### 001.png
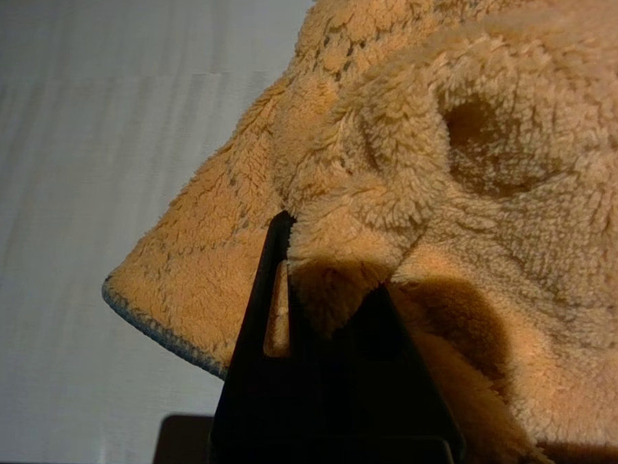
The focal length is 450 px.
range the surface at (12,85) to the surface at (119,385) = 135 mm
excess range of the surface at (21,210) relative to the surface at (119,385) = 23 mm
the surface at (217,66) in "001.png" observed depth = 162 mm
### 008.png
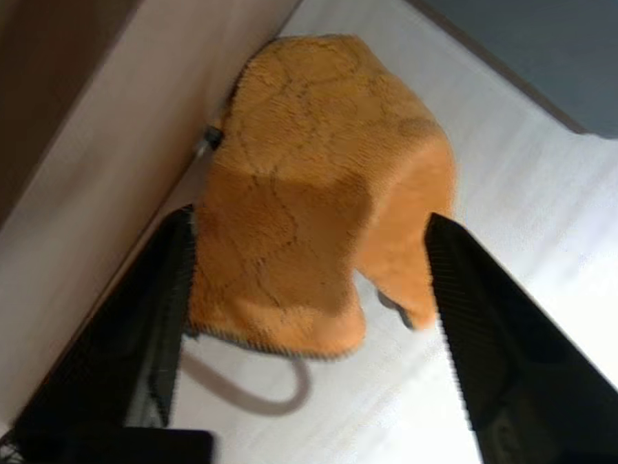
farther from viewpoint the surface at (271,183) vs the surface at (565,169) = the surface at (565,169)
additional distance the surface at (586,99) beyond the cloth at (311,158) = 33 mm
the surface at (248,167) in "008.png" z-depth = 189 mm
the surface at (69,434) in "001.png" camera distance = 139 mm
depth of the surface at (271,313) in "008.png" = 196 mm
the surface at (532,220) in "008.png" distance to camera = 249 mm
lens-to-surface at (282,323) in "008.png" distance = 196 mm
